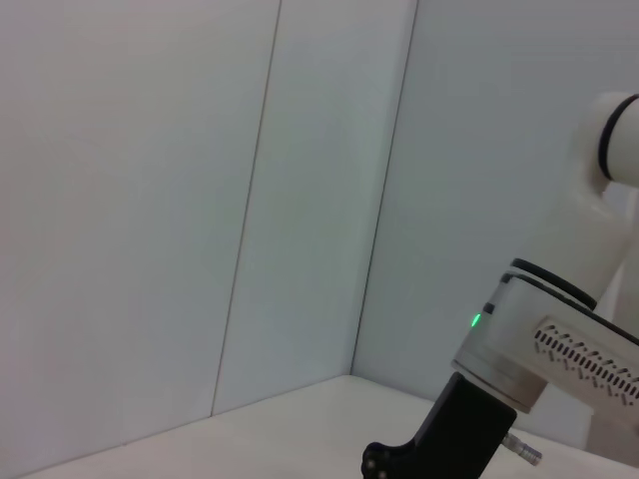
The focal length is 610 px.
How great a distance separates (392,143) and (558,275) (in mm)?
688

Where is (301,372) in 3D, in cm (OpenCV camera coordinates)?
(-1.9, 20.6, 96.2)

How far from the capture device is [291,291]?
2.925 feet

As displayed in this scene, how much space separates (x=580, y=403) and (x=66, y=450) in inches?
29.46

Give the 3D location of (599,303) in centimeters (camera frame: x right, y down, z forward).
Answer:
(44.2, 9.5, 95.0)

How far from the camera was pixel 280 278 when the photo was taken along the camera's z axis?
86.0cm

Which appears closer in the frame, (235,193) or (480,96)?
(235,193)

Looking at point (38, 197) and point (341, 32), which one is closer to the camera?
point (38, 197)

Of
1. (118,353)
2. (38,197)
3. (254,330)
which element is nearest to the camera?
(38,197)

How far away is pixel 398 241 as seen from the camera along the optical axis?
3.565 feet

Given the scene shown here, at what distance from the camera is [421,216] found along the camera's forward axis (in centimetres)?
106.7

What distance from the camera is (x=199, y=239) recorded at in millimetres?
693

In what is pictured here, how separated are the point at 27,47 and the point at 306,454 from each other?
51.7 centimetres

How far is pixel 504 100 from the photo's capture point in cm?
100.4

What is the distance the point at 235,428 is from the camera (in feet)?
2.485

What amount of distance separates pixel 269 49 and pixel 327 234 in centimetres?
31.7

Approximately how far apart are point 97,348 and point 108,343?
14mm

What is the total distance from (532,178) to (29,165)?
2.486ft

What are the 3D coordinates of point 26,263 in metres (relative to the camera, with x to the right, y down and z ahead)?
(-0.238, 0.018, 0.510)

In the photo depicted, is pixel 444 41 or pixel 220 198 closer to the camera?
pixel 220 198

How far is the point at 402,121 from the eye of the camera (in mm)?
1087

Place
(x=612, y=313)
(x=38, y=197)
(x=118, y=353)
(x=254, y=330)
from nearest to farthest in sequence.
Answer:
(x=38, y=197) < (x=118, y=353) < (x=254, y=330) < (x=612, y=313)

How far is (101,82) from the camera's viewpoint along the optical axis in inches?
21.34
